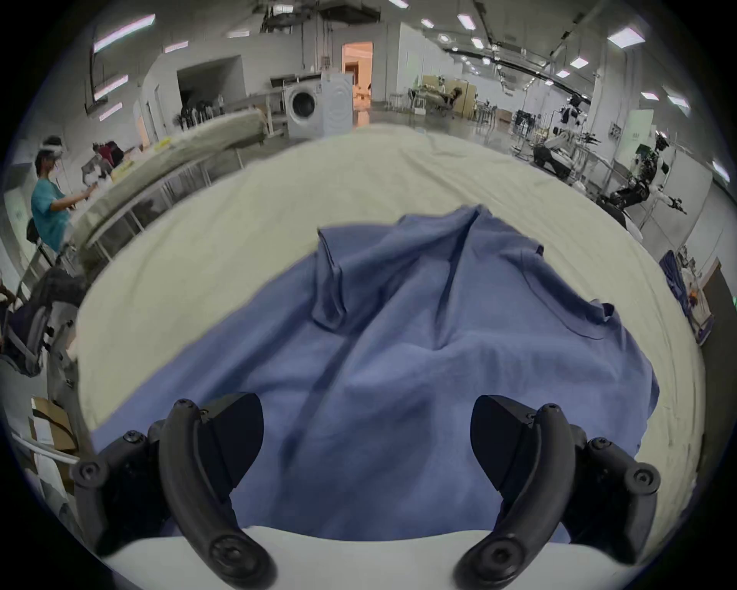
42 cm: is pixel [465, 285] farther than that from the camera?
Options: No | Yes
No
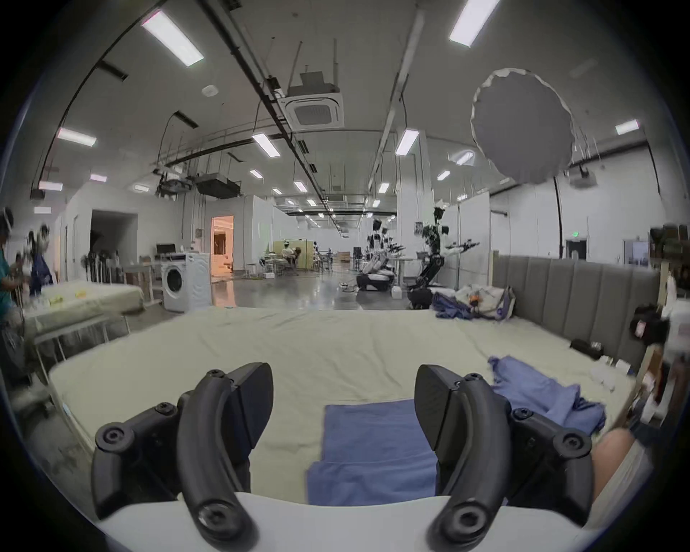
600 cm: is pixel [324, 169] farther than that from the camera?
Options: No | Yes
Yes
